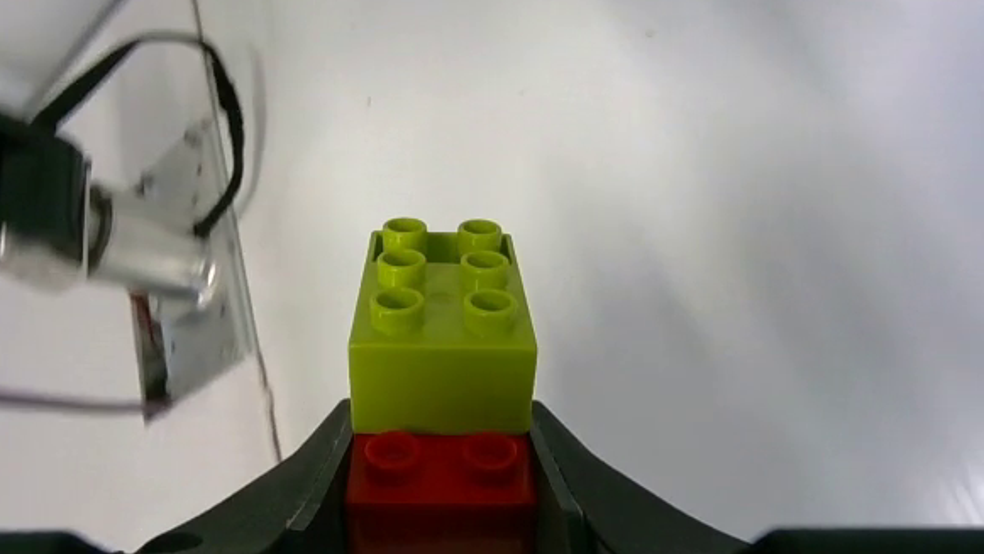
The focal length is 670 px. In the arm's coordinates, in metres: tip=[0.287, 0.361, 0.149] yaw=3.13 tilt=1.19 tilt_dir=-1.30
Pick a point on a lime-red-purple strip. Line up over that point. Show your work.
Lime-red-purple strip: pixel (442, 331)
Spot straight below the gripper: (664, 450)
Gap right in the picture ≈ 0.021 m (measured in the arm's xy plane; from this camera angle, the point appears left of the landing spot)
Gap up in the picture ≈ 0.012 m
Picture right, in the arm's axes = (cos(yaw), sin(yaw)) = (cos(3.13), sin(3.13)) = (-1.000, 0.012)
Picture up, in the arm's axes = (-sin(yaw), cos(yaw)) = (-0.012, -1.000)
Move = gap right × picture right + gap up × picture up = 0.021 × (-1.000, 0.012) + 0.012 × (-0.012, -1.000) = (-0.021, -0.012) m
Goal = tip + move = (0.287, 0.361) + (-0.021, -0.012) = (0.266, 0.349) m
Distance to move = √((-0.021)² + (-0.012)²) = 0.024 m
Already lined up (within 0.02 m)? 0.024 ≥ 0.02, so no
